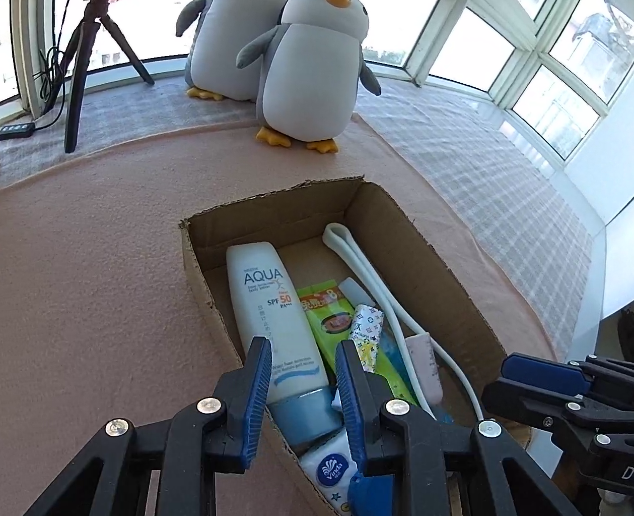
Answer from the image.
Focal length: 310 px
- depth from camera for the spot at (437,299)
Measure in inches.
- I'd estimate 9.6 in.
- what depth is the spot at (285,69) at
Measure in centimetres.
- That's 29.7 cm.
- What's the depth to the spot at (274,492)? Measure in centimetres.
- Approximately 15.9 cm.
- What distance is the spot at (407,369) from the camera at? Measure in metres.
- 0.206 m.
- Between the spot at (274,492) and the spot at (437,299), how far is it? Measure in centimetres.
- That's roughly 19.3 cm.
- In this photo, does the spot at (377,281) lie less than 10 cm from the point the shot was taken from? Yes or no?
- No
